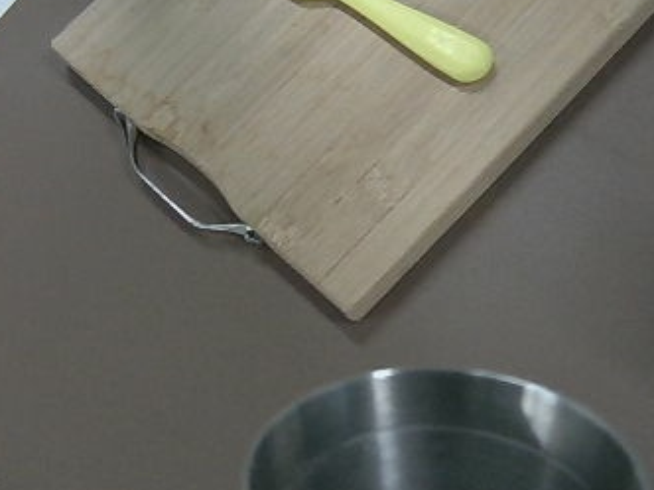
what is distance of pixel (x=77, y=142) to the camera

49.3 centimeters.

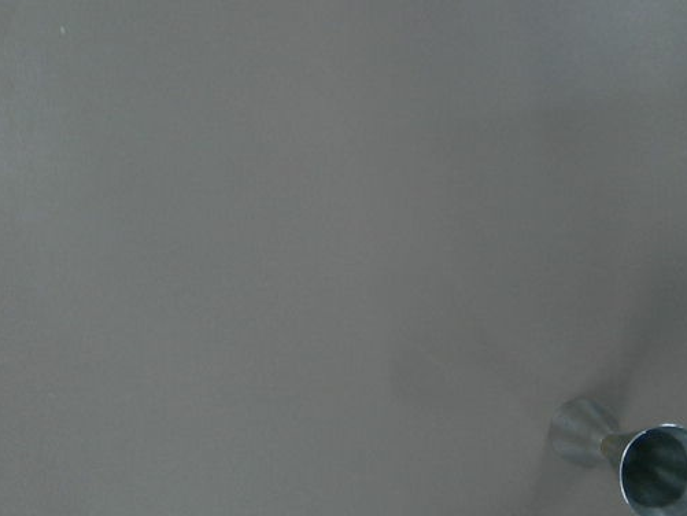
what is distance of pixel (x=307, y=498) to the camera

40.6 centimeters.

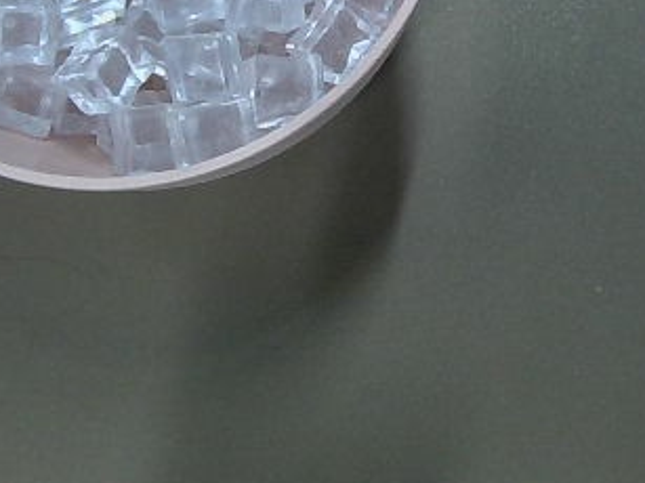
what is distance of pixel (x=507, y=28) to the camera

37.1 centimeters.

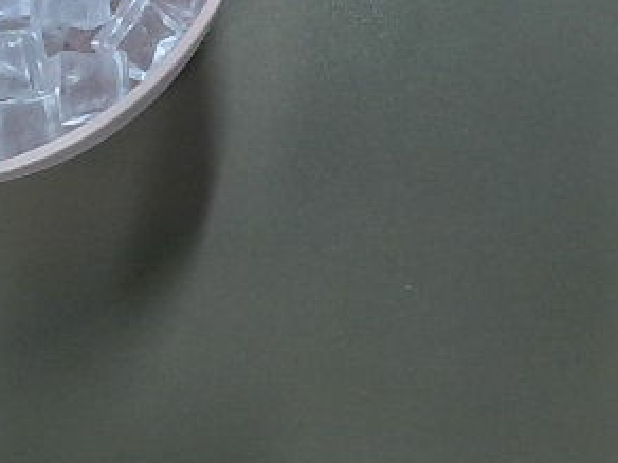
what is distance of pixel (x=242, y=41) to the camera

37.6 centimeters.

